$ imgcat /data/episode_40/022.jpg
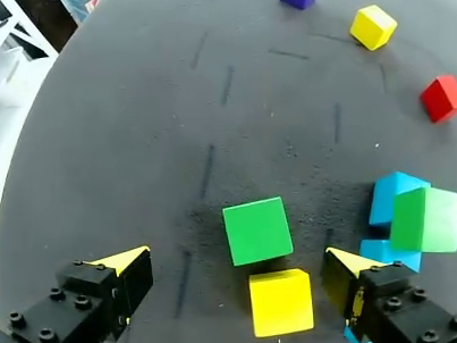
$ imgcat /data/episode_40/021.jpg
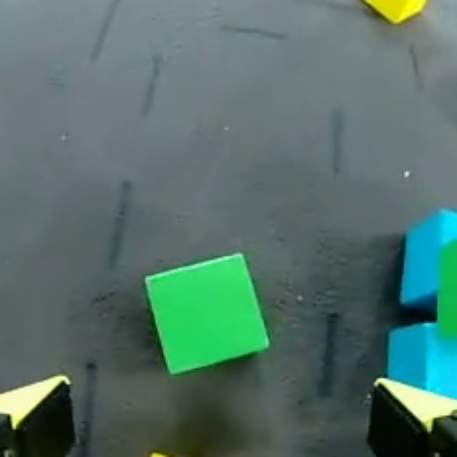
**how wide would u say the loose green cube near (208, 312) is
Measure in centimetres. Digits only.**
3.0

